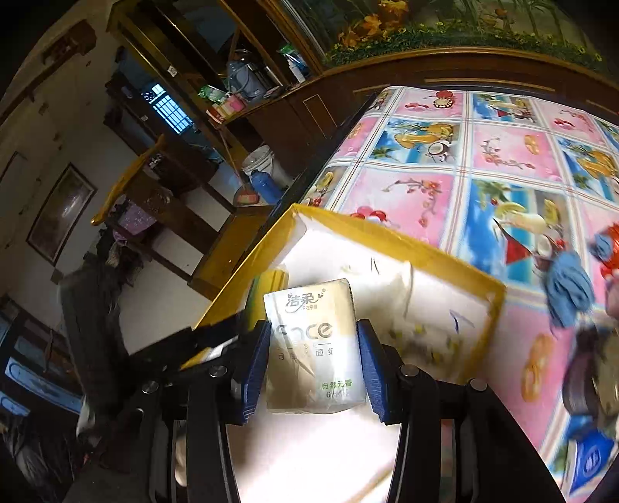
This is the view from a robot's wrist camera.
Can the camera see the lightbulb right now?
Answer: no
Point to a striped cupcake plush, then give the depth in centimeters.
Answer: not in this picture
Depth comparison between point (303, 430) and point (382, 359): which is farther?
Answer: point (303, 430)
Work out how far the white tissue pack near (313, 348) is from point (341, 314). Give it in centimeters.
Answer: 2.2
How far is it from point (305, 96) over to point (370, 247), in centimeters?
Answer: 131.3
